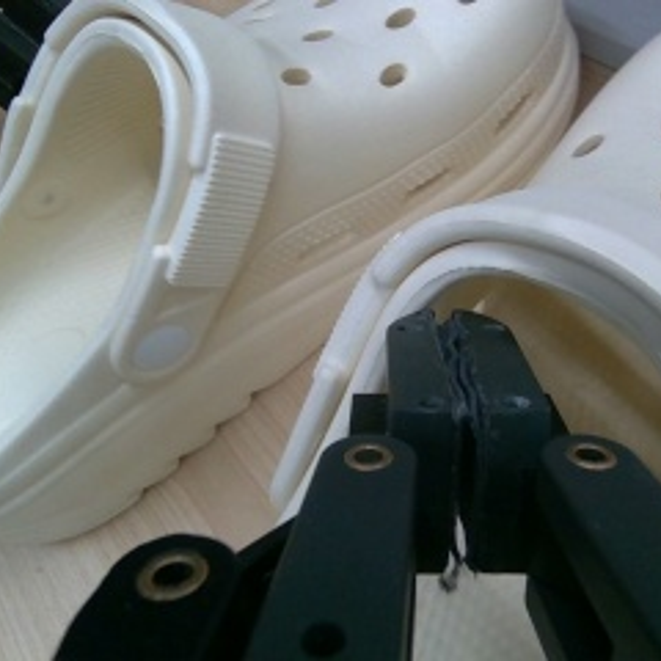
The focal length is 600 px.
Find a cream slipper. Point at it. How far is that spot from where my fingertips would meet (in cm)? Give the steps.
Where the fingertips would meet: at (442, 364), depth ≈ 11.2 cm
Cream slipper: at (227, 147), depth ≈ 12.8 cm
Ahead = object depth − fingertip depth = 12.8 − 11.2 = 1.6 cm
Right of the fingertips ≈ -4.5 cm
Down from the fingertips ≈ -4.6 cm
Distance = √(ahead² + right² + down²) = √(1.6² + (-4.5)² + (-4.6)²) = 6.6 cm
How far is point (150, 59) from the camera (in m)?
0.131
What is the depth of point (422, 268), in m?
0.111
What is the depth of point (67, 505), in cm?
17.4
